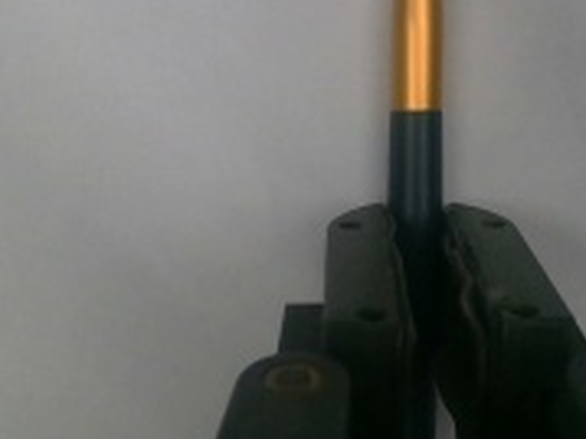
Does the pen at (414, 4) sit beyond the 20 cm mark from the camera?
No
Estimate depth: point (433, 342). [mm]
89 mm
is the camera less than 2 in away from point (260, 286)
No
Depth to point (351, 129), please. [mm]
107 mm
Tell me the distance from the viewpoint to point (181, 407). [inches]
4.6 in
